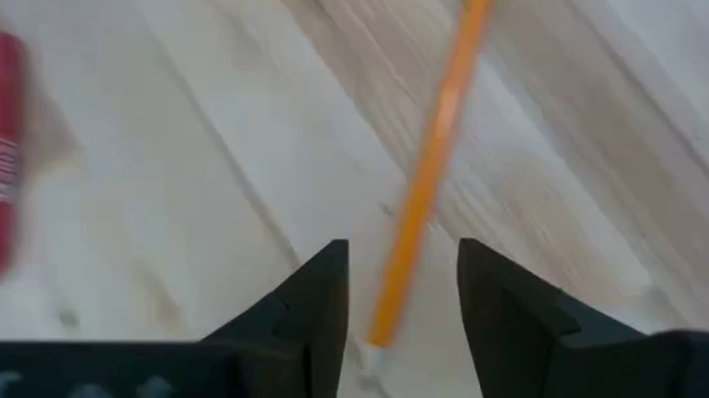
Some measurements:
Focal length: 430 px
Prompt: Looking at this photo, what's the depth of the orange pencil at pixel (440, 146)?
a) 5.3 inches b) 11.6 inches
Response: a

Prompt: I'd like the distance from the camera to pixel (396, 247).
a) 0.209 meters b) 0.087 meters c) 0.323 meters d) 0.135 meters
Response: d

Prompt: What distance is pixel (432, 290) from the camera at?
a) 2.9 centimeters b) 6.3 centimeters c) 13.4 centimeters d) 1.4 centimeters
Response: c

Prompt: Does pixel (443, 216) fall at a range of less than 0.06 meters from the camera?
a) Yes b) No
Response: b

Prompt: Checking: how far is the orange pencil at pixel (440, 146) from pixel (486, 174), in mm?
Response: 17 millimeters.

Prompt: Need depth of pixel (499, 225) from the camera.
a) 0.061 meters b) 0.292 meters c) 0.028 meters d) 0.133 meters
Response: d

